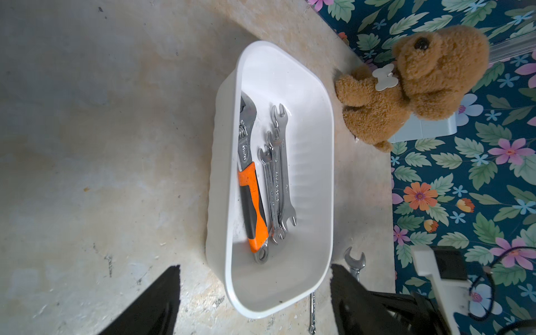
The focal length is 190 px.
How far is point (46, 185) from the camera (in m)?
0.13
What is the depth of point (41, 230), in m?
0.13
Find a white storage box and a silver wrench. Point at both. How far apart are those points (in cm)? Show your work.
White storage box: pixel (265, 287), depth ≈ 20.2 cm
Silver wrench: pixel (280, 117), depth ≈ 26.9 cm
Difference across the image ≈ 19.0 cm
Depth difference = 26.9 - 20.2 = 6.7 cm
Distance = sqrt(difference across the image^2 + depth difference^2) = sqrt(19.0^2 + 6.7^2) = 20.1 cm
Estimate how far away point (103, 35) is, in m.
0.15
